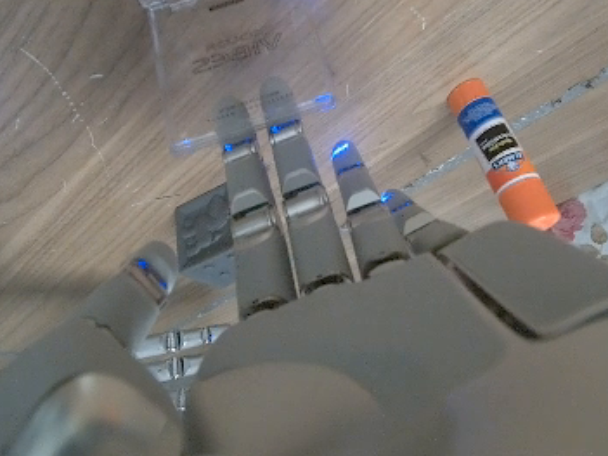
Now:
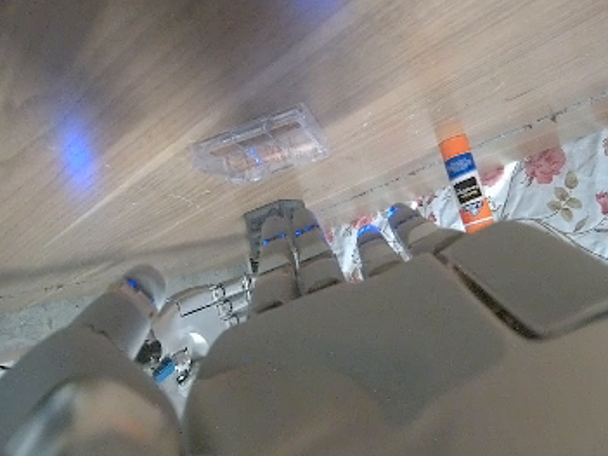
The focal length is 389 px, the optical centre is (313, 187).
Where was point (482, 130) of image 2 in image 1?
[503, 83]
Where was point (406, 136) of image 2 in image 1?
[407, 31]
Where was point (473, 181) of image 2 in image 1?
[503, 129]
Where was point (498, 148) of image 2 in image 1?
hidden
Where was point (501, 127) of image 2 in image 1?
[525, 85]
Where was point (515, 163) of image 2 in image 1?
hidden
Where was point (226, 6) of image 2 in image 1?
out of view
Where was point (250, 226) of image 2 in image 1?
[181, 226]
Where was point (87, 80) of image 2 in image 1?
out of view
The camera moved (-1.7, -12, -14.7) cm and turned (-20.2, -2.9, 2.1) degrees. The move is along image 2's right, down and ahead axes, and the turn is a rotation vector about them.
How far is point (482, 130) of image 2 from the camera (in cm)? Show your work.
Match in image 1: (503, 83)
Lens distortion: small, but non-square pixels can throw off triangulation
Estimated depth ≈ 38.7 cm
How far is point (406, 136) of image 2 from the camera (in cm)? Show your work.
Match in image 1: (407, 31)
Lens distortion: small, but non-square pixels can throw off triangulation
Estimated depth ≈ 32.9 cm
